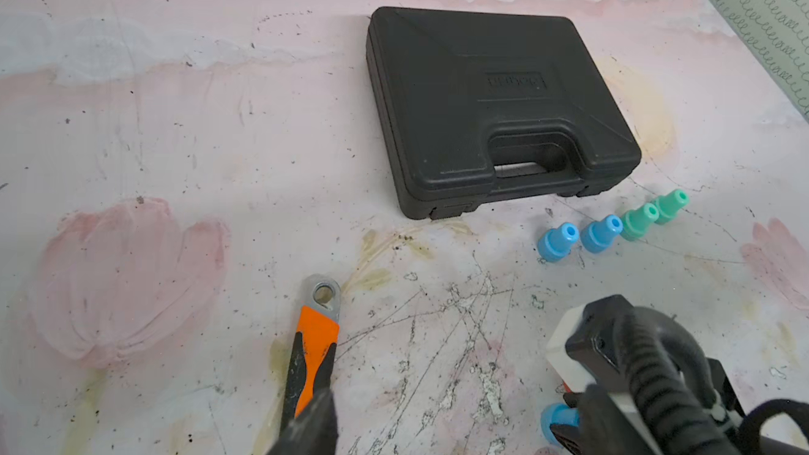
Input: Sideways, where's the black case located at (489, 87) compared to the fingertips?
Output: Roughly 2.7 cm to the right for the black case located at (489, 87).
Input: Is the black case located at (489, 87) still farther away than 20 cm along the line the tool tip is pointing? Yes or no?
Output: Yes
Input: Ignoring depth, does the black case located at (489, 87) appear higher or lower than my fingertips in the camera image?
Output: In the camera image, the black case located at (489, 87) appears higher than the fingertips.
